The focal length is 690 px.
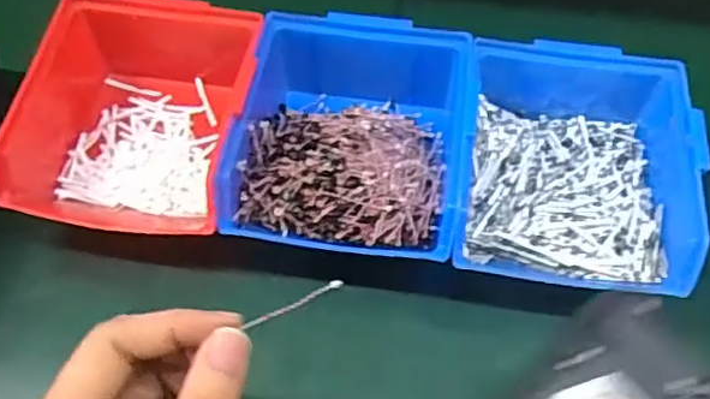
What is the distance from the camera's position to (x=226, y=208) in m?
0.355

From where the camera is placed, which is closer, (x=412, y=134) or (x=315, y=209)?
(x=315, y=209)

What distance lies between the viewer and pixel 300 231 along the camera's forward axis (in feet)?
1.210

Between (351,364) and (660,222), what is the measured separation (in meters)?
0.184

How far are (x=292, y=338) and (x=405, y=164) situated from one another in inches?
4.54

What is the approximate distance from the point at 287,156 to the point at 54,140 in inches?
5.52

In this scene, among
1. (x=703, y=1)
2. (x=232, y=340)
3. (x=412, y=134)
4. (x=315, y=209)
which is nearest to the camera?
(x=232, y=340)

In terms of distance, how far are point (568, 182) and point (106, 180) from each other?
268 millimetres

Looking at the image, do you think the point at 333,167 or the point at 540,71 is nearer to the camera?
the point at 333,167

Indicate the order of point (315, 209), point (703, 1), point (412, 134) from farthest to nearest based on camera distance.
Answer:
point (703, 1) > point (412, 134) > point (315, 209)

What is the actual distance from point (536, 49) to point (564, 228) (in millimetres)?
103

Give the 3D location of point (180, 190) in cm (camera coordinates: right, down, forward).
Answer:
(-10.1, -0.5, 40.5)

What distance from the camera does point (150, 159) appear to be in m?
0.413

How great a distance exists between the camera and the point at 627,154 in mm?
404

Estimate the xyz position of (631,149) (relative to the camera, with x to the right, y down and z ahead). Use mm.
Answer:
(164, -30, 407)

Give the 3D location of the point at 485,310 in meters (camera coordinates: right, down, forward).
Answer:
(0.074, 0.063, 0.391)

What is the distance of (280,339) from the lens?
14.46 inches

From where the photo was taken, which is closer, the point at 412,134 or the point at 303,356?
the point at 303,356

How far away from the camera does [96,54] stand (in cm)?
43.5

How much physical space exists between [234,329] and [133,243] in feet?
0.600

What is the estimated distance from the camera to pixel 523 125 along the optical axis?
0.424m

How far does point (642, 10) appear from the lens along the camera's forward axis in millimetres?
1093

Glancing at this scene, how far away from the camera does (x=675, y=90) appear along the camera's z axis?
37.9cm
